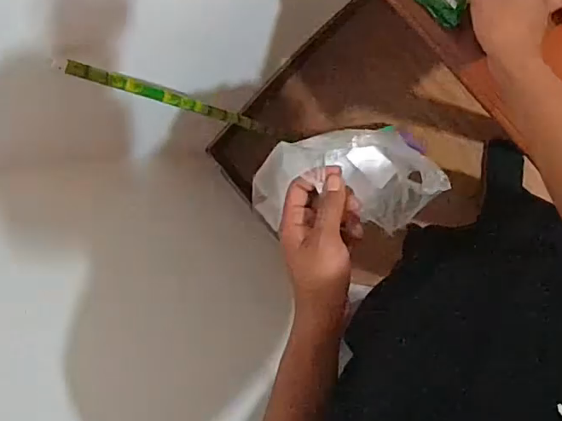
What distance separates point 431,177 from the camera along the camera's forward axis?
1.695 feet

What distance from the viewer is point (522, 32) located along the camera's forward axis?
397mm

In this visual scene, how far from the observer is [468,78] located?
535mm

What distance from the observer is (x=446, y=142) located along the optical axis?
1270mm

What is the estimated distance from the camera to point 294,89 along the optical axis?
1.34 m

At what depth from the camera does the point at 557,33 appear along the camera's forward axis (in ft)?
1.60
